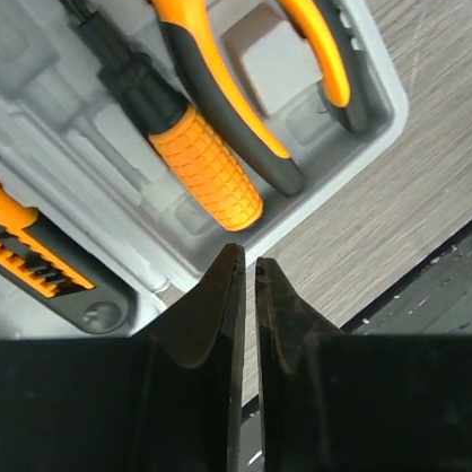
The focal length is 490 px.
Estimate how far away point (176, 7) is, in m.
0.150
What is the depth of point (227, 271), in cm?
12.1
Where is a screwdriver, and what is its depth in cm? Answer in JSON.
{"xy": [169, 122], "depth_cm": 16.5}
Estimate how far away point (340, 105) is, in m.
0.191
